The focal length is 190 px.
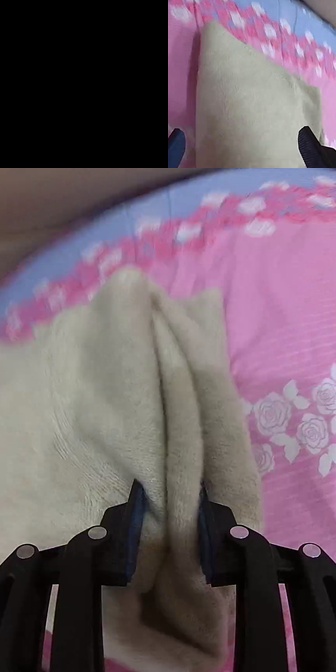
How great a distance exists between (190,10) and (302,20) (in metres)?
0.37

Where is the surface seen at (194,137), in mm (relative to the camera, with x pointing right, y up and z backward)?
(-72, -69, -229)

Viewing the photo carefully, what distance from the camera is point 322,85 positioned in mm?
491

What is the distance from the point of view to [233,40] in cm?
28.1

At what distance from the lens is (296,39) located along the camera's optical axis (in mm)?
494

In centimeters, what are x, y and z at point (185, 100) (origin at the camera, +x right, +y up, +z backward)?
(-8.7, -2.2, -24.0)

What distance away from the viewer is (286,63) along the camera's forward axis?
1.380ft

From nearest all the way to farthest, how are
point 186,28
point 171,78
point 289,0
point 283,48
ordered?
point 171,78 < point 186,28 < point 283,48 < point 289,0

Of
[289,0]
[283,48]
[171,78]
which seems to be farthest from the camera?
[289,0]

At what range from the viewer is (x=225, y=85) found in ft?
0.76

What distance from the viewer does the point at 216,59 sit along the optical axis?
0.805 feet

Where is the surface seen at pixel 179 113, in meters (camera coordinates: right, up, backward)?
(-0.091, -0.037, -0.228)

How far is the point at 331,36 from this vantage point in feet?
2.12

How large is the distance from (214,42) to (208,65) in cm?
4.0

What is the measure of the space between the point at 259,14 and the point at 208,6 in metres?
0.14

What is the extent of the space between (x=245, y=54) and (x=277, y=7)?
279 mm

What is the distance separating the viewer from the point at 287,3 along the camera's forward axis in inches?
21.04

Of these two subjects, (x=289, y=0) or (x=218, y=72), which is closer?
(x=218, y=72)

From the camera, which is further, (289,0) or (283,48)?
(289,0)

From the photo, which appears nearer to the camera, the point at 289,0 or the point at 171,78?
the point at 171,78

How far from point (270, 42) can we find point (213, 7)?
145 millimetres

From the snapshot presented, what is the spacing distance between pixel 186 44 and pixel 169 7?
75 mm

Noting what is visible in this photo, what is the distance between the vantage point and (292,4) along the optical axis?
1.807ft
